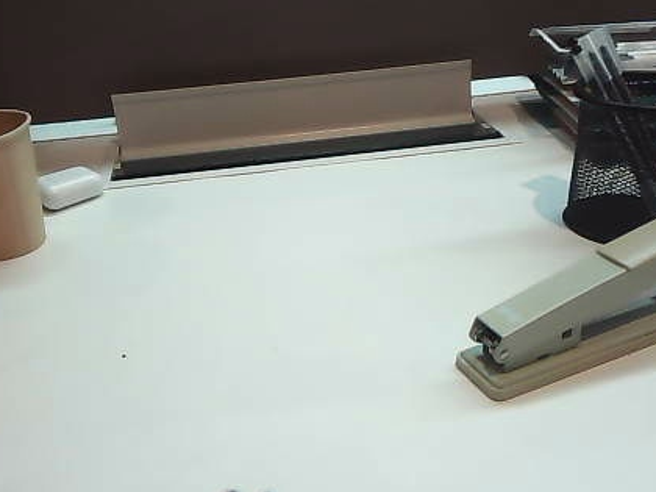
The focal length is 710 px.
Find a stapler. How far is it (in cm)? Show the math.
Position in the image: (627, 297)
Opposite edges: (574, 265), (611, 358)
Apparent span = sqrt((611 - 574)^2 + (358 - 265)^2) = 100 px
True span ≈ 5.2 cm
Distance from the camera = focal length * true span / apparent span = 710 * 5.2 / 100 = 36.9 cm
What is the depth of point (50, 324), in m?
0.45
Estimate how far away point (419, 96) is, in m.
0.75
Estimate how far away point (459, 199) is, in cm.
57.2
